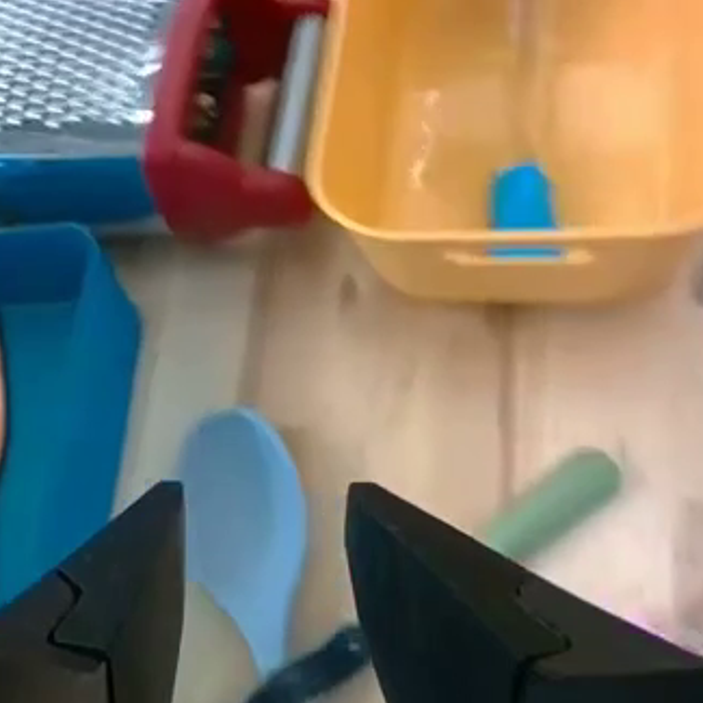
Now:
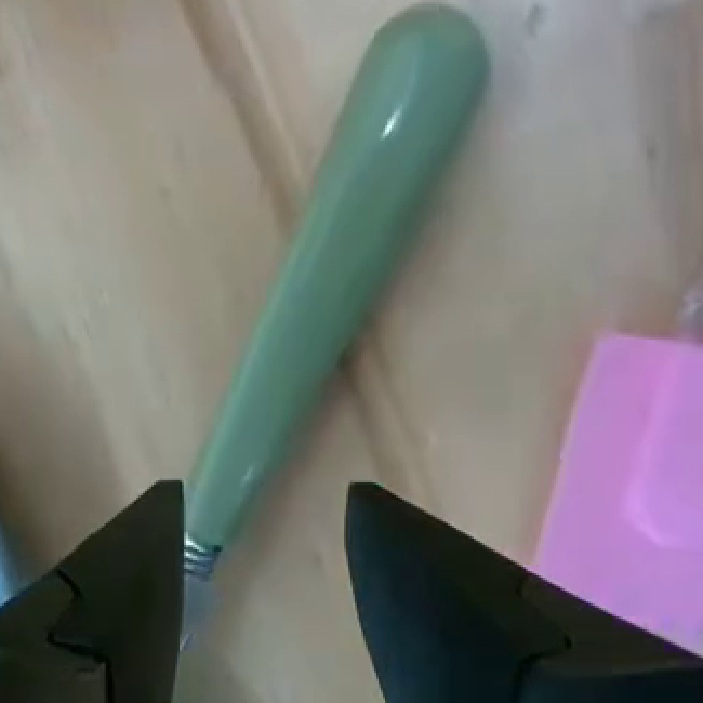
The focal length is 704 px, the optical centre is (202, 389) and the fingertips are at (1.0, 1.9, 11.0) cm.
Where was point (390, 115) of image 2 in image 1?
[569, 485]
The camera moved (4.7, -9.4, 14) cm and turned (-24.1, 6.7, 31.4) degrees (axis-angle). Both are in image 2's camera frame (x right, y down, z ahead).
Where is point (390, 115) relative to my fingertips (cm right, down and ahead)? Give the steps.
Same point in image 1: (569, 485)
Lens distortion: small
Without the rotation = (569, 485) rotated by (24.1, -6.7, -31.4) degrees = (414, 5)
Shift in y = 5 - 115 = -110 px
Pixels from centre = 5 - 389 = -384 px
Depth = (focal length * move down - pixels from centre * move ahead) / shift = (704 * (-9.4) - (-384) * 14) / (-110) = (-6617.6 - (-5376)) / (-110) = -1241.6 / (-110) = 11.3 cm
Right of the camera = (x - centre x) * depth / focal length = (390 - 202) * 11.3 / 704 = 3.0 cm
Down from the camera = (y - centre y) * depth / focal length = (115 - 389) * 11.3 / 704 = -4.4 cm
Offset = (right, down, depth) - fingertips = (3.0, -4.4, 11.3) - (1.0, 1.9, 11.0) = (2.0, -6.3, 0.3) cm
Between the fingers? no
